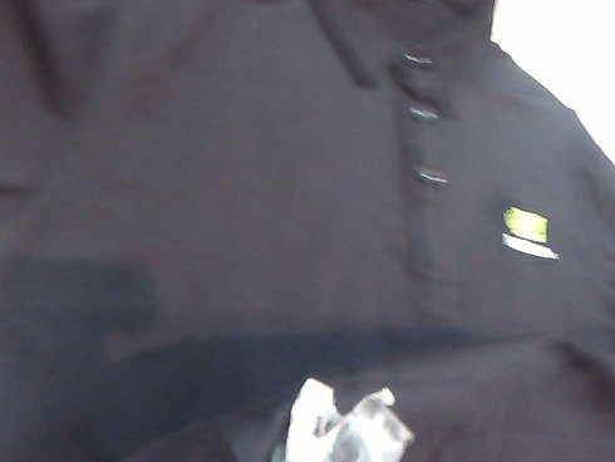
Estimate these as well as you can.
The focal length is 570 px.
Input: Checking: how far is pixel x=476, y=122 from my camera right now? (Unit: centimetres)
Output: 43.8 cm
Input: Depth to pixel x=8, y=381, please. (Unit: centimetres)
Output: 21.8 cm
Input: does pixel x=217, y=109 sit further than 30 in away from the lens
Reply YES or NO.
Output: NO
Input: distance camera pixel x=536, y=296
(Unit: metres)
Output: 0.415 m
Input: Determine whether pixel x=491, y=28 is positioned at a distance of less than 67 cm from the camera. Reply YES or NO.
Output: YES
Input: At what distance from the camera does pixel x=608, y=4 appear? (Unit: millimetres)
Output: 661 mm
